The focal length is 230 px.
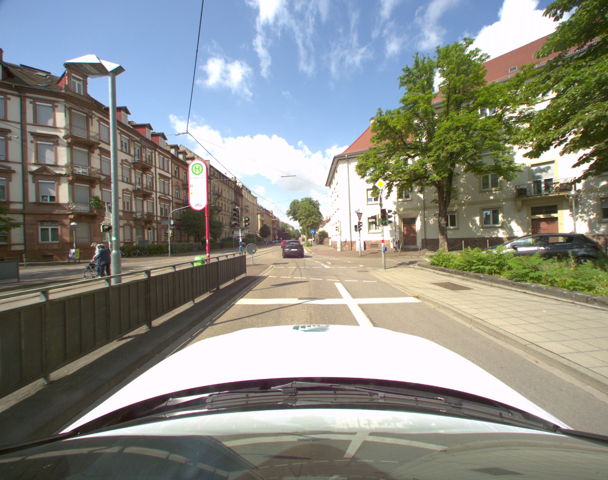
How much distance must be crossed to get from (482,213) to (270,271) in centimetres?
1883

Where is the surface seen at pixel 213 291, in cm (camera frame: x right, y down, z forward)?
(-260, 145, 625)

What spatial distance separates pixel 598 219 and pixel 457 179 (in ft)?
28.8

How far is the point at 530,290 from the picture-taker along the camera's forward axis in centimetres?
552

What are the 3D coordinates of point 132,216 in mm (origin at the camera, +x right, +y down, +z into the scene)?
(-22492, -2757, 29141)

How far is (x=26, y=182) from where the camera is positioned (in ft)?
68.4

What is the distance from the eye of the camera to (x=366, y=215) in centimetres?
2417

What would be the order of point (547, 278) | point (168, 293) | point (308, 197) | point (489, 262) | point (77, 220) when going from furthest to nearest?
point (308, 197) > point (77, 220) > point (489, 262) > point (547, 278) > point (168, 293)

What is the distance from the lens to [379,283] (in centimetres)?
782

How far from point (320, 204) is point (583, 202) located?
52.7 m

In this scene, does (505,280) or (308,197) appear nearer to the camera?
(505,280)

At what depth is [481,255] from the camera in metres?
7.54

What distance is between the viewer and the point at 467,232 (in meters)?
19.9

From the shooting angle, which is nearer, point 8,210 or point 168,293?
point 168,293

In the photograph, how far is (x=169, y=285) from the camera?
4.34m

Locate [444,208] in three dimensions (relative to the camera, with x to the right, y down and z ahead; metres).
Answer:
(10.58, -2.34, 17.65)

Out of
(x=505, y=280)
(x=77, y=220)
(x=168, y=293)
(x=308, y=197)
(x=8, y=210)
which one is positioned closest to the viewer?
(x=168, y=293)

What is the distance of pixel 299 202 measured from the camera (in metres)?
64.9

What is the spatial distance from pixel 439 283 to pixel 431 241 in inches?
619

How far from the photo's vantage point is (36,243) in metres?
21.1

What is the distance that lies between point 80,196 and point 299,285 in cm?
2793

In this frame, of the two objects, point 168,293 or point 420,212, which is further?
point 420,212

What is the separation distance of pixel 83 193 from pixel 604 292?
114 feet
